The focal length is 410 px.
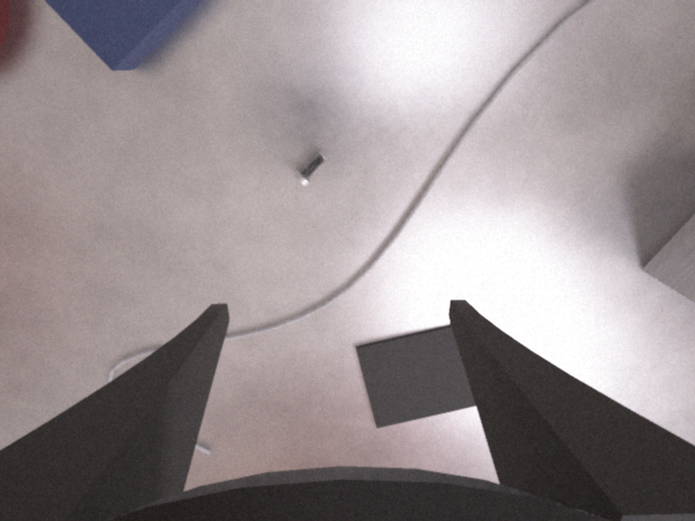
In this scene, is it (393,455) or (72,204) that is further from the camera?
(393,455)

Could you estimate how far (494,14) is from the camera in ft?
0.773

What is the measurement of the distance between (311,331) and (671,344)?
0.998ft

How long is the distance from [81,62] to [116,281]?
138 mm

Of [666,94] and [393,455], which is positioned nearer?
[666,94]

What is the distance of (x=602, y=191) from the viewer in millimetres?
288

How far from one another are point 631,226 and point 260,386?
12.03 inches

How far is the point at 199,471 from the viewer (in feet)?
1.218

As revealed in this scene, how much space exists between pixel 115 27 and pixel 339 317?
0.722ft

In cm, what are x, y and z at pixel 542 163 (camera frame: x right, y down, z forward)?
(12.9, -6.4, 27.5)

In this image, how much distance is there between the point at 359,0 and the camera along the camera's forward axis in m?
0.227

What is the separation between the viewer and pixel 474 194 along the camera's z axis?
0.921 feet

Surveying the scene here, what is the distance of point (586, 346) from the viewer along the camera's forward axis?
1.136 feet

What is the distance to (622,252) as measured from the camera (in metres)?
0.310

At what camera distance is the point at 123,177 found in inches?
10.09

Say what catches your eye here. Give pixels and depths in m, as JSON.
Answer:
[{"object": "tile", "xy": [414, 377], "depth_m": 0.340}, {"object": "bolt", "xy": [310, 169], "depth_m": 0.256}]

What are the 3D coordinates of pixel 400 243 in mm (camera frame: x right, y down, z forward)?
(37, -12, 292)
